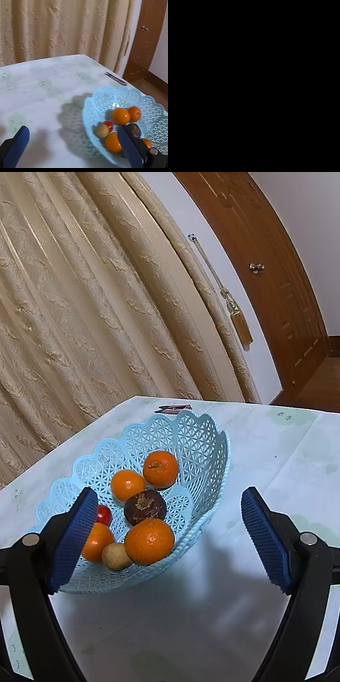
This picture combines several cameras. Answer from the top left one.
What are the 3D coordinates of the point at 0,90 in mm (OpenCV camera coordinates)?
(-237, 15, 289)

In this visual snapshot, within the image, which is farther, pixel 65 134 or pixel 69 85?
pixel 69 85

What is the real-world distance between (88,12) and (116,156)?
0.745m

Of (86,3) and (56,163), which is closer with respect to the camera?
(56,163)

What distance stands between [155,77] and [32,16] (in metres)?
2.371

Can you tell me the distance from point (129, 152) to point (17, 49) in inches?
26.43

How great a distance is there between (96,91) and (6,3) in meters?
0.609

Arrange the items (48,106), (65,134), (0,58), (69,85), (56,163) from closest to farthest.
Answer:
(56,163) → (65,134) → (48,106) → (69,85) → (0,58)

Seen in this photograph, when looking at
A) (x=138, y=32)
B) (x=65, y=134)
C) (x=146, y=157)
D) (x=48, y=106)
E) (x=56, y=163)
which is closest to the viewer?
(x=146, y=157)

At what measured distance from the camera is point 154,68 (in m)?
2.142

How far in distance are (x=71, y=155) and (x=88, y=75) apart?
297 mm

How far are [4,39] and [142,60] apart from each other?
1.914 m

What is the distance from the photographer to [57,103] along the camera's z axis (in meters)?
0.293

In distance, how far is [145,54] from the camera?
177.8 centimetres

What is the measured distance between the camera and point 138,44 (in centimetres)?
147.4

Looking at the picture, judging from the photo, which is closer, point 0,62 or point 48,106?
point 48,106

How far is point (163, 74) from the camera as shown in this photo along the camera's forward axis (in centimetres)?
200.8

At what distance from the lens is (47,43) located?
0.628 meters

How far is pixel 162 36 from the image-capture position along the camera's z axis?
1823 mm

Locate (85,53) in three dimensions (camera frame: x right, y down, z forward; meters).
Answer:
(0.014, -0.223, 0.864)

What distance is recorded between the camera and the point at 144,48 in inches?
65.35

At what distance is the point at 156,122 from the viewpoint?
0.250 m

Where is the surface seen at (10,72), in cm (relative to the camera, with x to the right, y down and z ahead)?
(-25.0, -4.3, 35.9)
